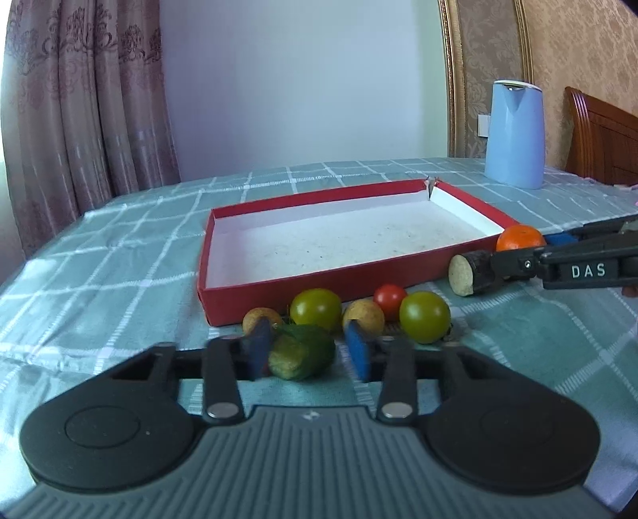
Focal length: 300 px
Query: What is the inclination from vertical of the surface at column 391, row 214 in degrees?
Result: Around 88°
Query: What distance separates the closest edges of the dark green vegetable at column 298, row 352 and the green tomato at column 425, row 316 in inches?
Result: Around 1.9 inches
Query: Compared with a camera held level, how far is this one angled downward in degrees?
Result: Around 29°
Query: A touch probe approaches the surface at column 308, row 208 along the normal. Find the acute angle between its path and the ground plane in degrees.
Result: Around 19°
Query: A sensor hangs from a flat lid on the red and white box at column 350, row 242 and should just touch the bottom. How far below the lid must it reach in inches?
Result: Around 1.2 inches
